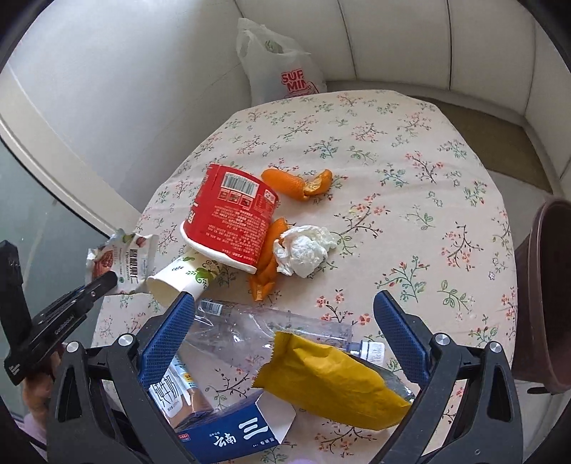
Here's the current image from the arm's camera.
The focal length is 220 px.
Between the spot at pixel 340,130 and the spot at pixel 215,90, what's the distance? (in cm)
55.5 cm
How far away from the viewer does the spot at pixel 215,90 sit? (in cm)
Looks like 61.7 cm.
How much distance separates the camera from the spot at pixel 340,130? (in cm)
It's about 31.7 cm away.
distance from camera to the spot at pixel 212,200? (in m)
That's 0.207 m.
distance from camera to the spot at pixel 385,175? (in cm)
Estimated at 24.9 cm.
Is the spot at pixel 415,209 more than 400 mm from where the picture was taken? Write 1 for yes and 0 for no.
0
